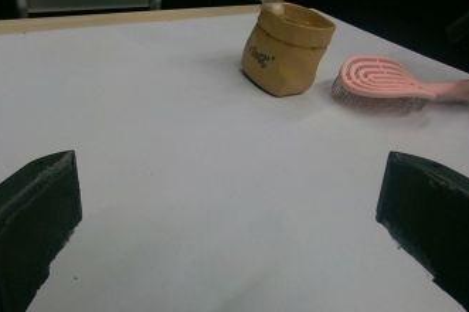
**Question:** Ignore everything else; how wide is the small tan pouch-shaped cup @ (289, 39)? (Unit: metres) Return JSON.
**Answer:** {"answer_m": 0.075}

**Question:** camera to the small tan pouch-shaped cup @ (289, 39) distance pls
(Unit: metres) Return JSON.
**Answer:** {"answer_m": 0.291}

